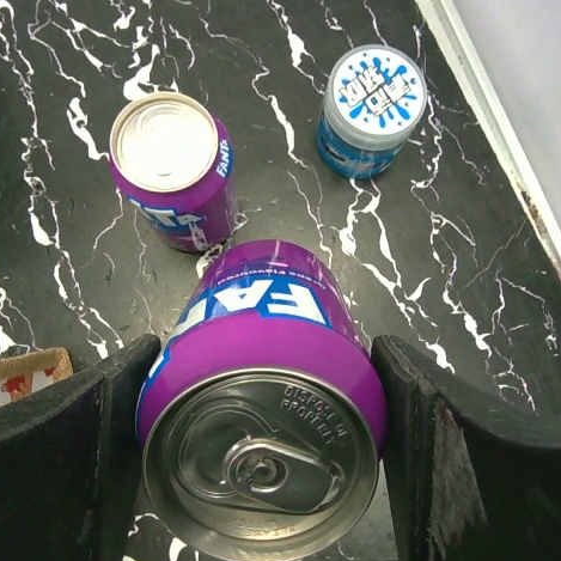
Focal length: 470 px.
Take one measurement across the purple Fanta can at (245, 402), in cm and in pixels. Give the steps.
Actual span ~ 5.9 cm
Edge pixels: (139, 402), (385, 402)
Span in the image = 385 - 139 = 246 px
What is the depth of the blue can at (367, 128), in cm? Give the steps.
Actual span ~ 8.9 cm
Edge pixels: (354, 177), (389, 47)
Span in the image = sqrt((389 - 354)**2 + (177 - 47)**2) = 135 px
Distance = focal length * actual span / span in the image = 470 * 8.9 / 135 = 31.0 cm
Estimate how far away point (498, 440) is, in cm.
6.5
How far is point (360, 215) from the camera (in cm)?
35.6
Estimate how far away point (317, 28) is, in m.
0.38
